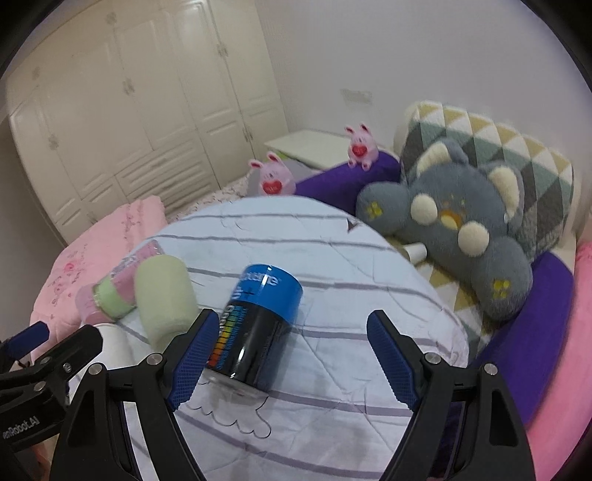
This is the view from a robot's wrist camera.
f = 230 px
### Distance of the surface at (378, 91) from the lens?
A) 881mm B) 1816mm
A

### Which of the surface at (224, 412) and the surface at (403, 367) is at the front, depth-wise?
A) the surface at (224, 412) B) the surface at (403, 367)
B

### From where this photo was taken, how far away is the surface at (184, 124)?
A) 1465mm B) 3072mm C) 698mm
A

